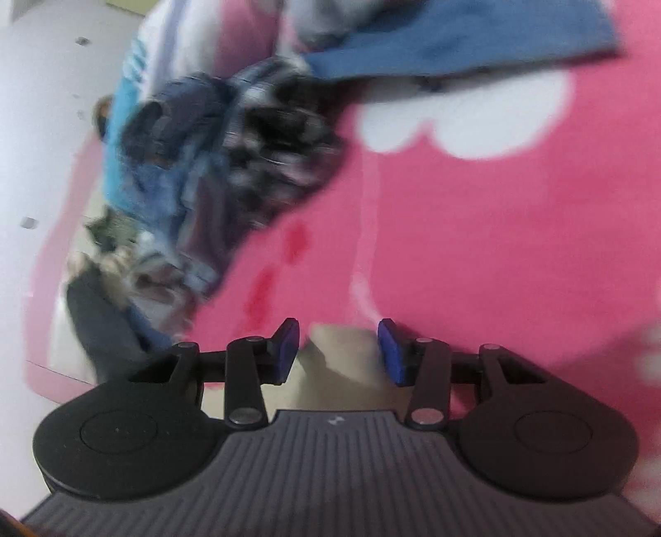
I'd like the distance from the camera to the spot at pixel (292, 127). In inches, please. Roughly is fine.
10 in

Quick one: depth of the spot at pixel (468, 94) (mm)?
166 mm

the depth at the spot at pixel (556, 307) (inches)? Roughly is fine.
4 in

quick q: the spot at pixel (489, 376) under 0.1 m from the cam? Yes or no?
yes

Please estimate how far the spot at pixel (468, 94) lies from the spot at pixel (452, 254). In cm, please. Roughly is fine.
11 cm

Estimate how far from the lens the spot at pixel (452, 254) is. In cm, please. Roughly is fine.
15 cm

